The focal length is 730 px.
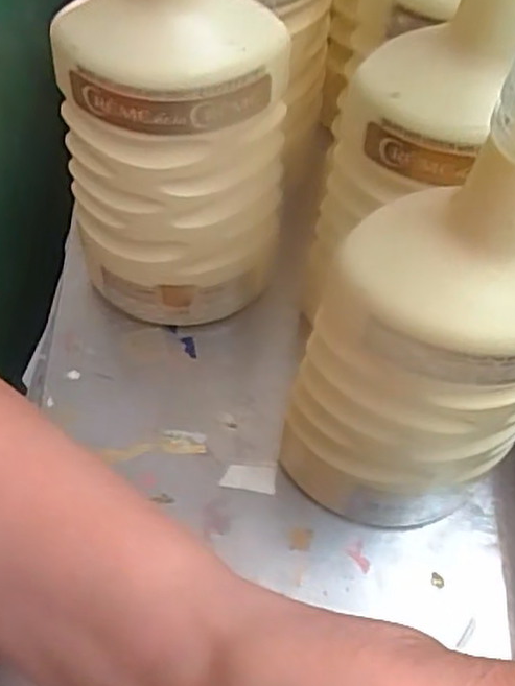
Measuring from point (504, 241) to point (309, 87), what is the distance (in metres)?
0.23

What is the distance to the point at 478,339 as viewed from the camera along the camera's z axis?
23.5 centimetres

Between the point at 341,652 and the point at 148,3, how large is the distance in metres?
0.24

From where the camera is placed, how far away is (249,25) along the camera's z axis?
0.979 feet

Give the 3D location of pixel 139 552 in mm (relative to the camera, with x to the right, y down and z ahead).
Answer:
(-35, 63, 216)

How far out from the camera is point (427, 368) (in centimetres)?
24.9

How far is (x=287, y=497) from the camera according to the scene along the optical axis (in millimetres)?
379

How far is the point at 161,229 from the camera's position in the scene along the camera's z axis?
36.1 centimetres

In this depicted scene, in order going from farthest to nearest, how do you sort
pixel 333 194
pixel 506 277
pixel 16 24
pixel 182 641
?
pixel 16 24 > pixel 333 194 > pixel 506 277 > pixel 182 641

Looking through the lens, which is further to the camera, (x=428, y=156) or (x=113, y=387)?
(x=113, y=387)

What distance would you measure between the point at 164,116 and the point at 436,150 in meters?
0.11

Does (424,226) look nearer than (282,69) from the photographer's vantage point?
Yes

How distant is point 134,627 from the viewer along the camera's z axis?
20.3 centimetres

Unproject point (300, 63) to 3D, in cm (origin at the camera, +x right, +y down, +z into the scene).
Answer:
(2.3, -14.8, 39.5)

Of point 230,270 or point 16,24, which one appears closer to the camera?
point 230,270

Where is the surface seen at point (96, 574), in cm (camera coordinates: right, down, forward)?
(-4.7, 6.9, 21.3)

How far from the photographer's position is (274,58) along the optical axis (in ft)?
1.00

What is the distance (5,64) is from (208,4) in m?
0.39

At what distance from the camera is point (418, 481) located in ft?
1.05

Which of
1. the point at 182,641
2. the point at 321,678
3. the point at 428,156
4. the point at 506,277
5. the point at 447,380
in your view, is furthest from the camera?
the point at 428,156

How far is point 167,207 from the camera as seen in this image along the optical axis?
1.141 ft

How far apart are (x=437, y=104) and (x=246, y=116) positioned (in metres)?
0.08
